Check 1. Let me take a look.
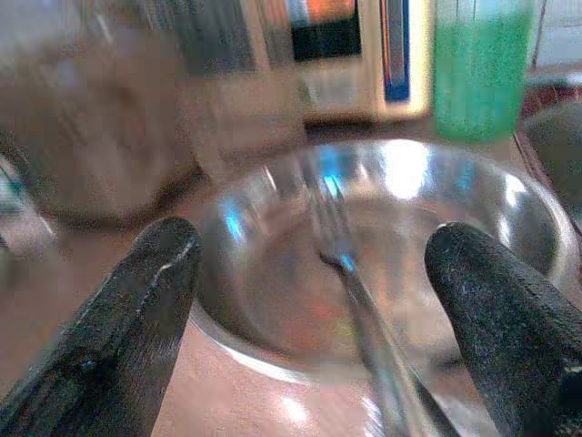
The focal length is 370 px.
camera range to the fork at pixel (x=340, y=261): 18.6 centimeters
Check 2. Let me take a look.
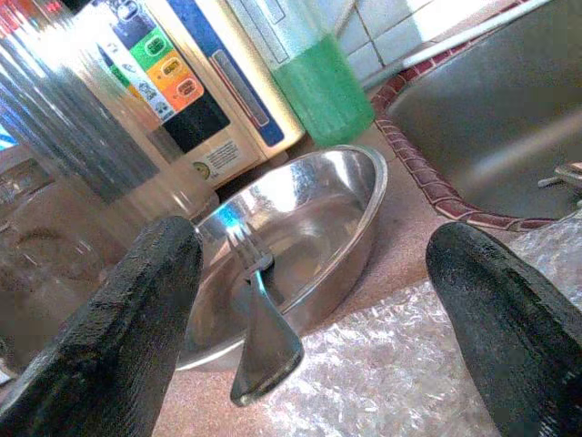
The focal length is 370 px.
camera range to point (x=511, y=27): 35.2 centimeters
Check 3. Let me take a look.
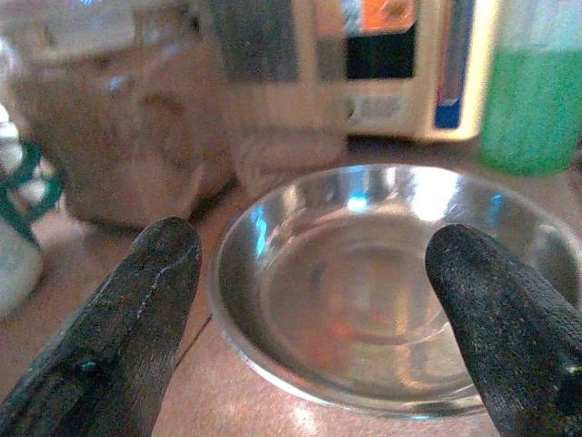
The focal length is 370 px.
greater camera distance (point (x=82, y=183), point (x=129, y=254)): point (x=82, y=183)
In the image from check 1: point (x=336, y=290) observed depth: 17.0 centimeters
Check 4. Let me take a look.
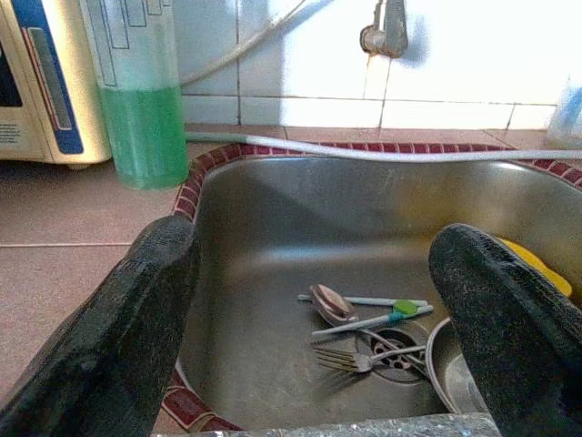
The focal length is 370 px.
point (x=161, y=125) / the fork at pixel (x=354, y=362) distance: 27.4 centimeters
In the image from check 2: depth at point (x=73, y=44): 27.4 centimeters
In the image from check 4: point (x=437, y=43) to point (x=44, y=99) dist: 42.8 centimeters
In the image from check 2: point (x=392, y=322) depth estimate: 11.3 centimeters
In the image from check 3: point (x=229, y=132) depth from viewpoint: 24.6 centimeters
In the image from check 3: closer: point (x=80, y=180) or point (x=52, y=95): point (x=52, y=95)
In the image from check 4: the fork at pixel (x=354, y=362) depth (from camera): 35.4 centimeters
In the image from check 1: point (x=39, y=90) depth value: 19.9 centimeters
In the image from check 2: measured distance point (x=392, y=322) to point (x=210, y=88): 25.9 centimeters
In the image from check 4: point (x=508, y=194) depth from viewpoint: 44.1 centimeters
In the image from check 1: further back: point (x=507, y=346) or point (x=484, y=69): point (x=484, y=69)
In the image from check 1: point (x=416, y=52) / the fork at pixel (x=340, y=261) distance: 16.2 centimeters
